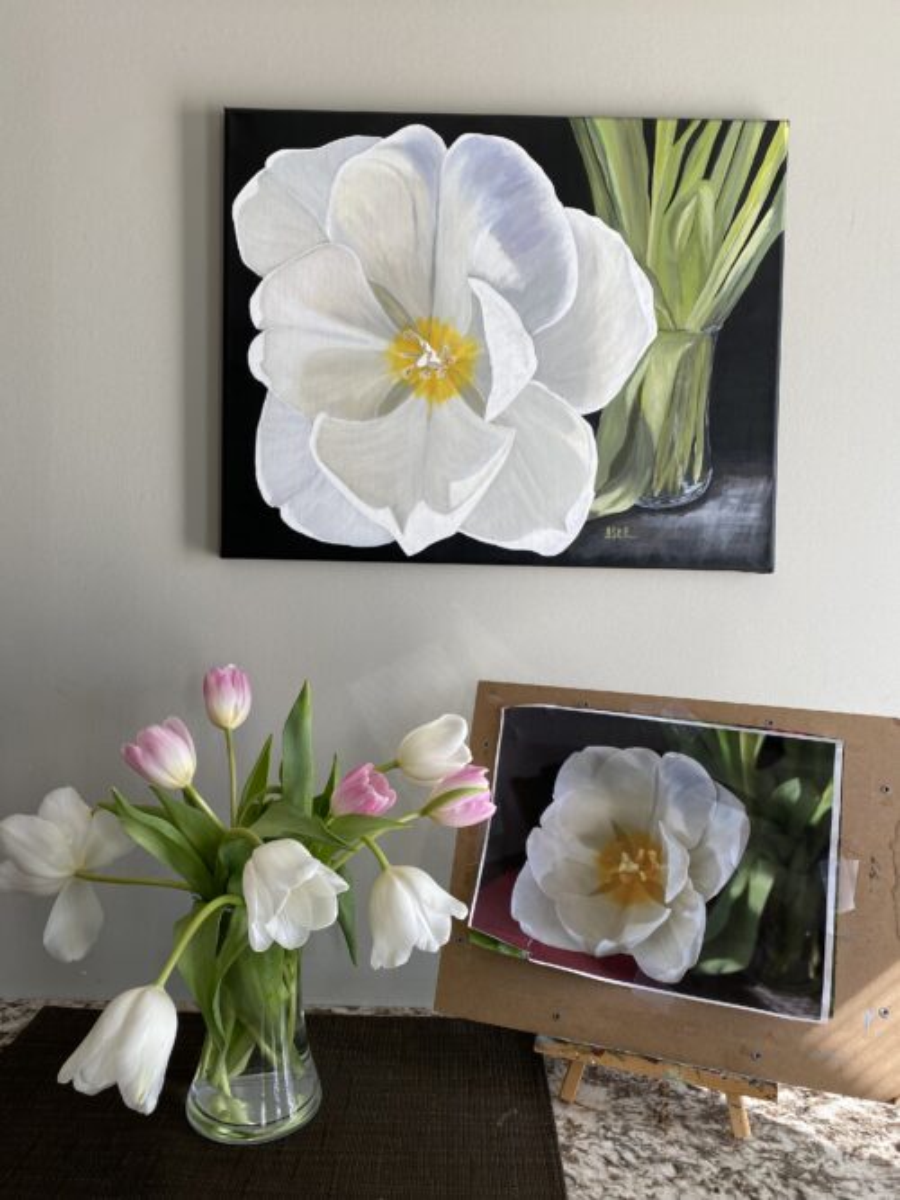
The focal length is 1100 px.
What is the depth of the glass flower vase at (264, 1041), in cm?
95.5
